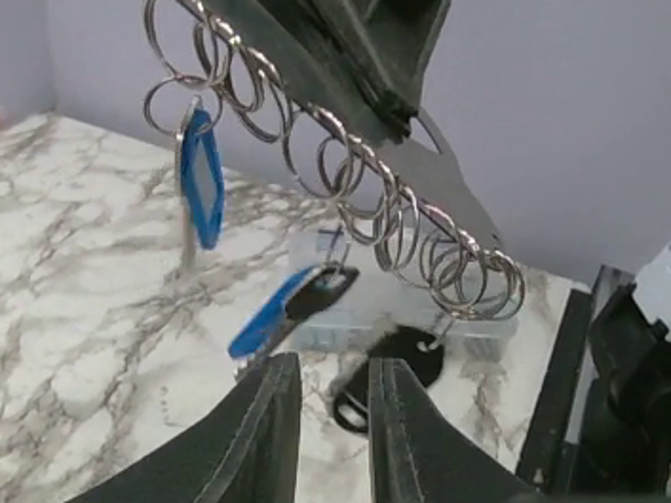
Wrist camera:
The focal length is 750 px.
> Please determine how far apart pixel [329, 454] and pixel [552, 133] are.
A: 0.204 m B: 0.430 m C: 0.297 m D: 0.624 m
B
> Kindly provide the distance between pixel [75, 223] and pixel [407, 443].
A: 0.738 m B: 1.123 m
A
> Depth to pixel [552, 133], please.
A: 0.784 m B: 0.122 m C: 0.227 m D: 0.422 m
A
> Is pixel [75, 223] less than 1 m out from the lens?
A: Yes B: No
A
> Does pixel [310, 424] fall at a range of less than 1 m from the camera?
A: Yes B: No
A
